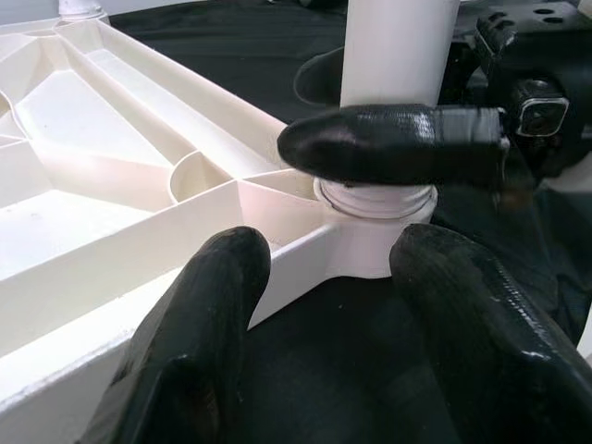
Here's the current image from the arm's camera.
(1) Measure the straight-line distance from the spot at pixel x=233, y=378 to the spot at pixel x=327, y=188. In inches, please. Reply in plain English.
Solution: Straight-line distance, the spot at pixel x=233, y=378 to the spot at pixel x=327, y=188: 2.9 in.
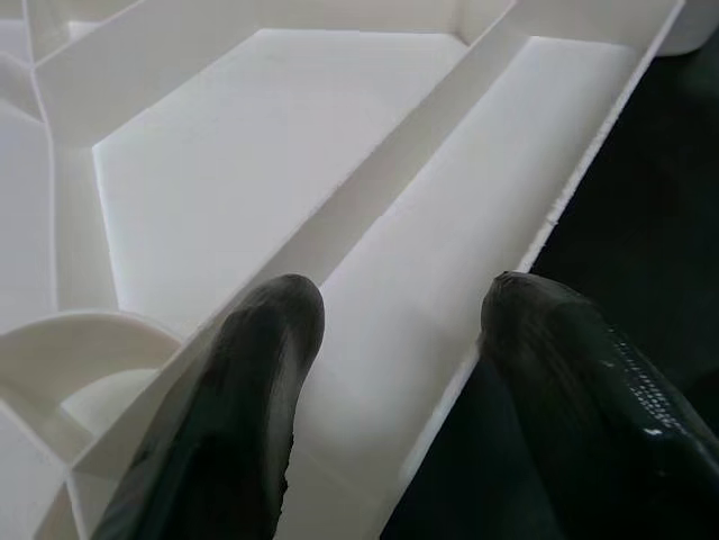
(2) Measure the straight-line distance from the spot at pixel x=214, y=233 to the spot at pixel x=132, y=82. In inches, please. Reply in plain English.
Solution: Straight-line distance, the spot at pixel x=214, y=233 to the spot at pixel x=132, y=82: 4.1 in.
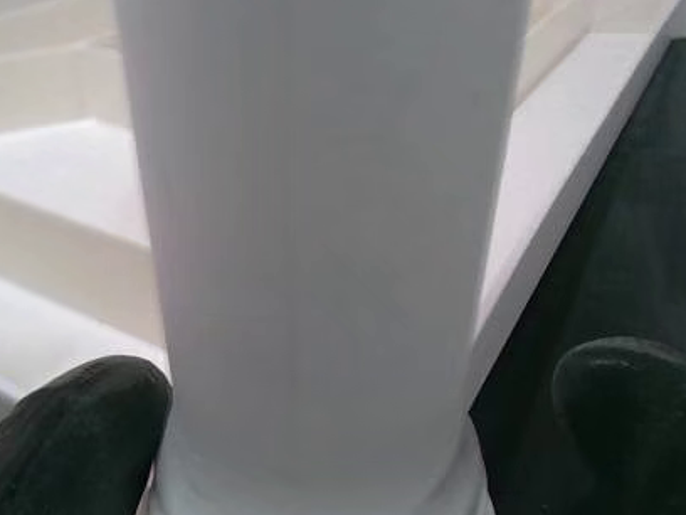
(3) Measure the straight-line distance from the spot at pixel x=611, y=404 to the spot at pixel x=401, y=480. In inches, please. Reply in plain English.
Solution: Straight-line distance, the spot at pixel x=611, y=404 to the spot at pixel x=401, y=480: 1.2 in.
